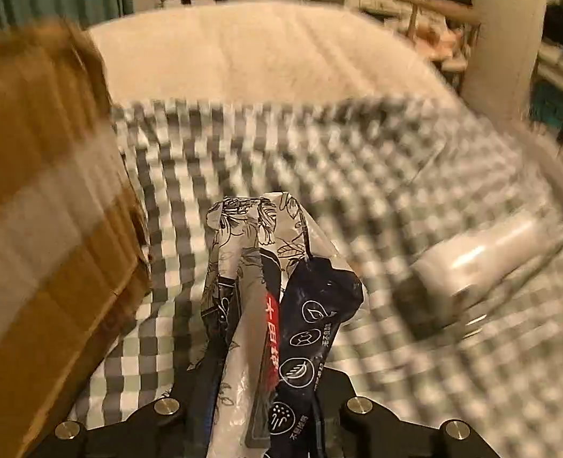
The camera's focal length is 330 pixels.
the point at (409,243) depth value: 8.4 in
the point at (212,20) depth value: 15.2 in
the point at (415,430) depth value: 2.6 in
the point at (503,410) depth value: 5.2 in
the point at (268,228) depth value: 4.3 in
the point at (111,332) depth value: 5.3 in
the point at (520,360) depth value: 5.8 in
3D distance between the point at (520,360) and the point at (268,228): 6.8 in
